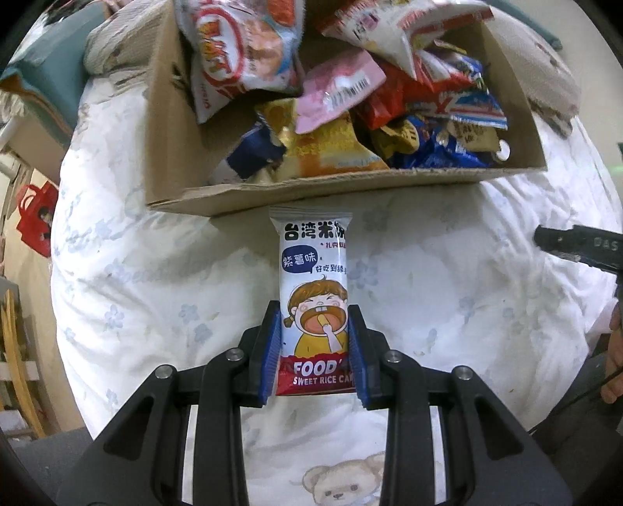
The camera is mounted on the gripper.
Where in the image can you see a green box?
No green box in view.

Determine whether the white rice cake packet at [314, 295] is located at a distance greater than 20 centimetres from the camera. Write 1 for yes and 0 for no.
0

How far back from the lens is the cardboard box at [218, 194] (centimetres)? Round it. Write numbers in words.
Nine centimetres.

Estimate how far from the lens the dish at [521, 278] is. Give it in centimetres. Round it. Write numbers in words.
Not found.

